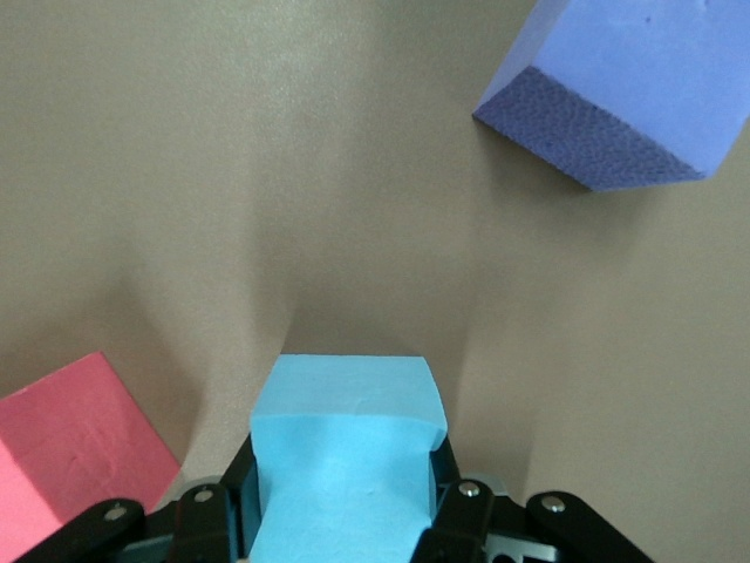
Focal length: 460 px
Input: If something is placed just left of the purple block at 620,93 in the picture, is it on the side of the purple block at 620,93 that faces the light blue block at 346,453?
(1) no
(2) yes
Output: (2)
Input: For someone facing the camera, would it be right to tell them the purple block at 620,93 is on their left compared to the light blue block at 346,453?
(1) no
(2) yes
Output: (2)
